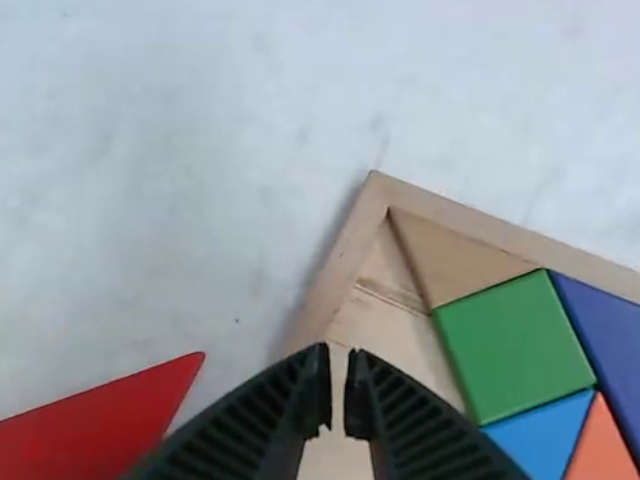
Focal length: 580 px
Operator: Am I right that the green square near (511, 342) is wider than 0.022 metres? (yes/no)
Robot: Yes
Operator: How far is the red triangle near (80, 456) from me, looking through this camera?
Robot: Around 16.2 centimetres.
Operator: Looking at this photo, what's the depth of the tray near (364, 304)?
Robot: The camera is 17.1 centimetres from the tray near (364, 304).
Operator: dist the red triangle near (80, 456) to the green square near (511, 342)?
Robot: Somewhere around 12.4 centimetres.
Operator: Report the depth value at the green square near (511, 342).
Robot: The camera is 15.9 centimetres from the green square near (511, 342).
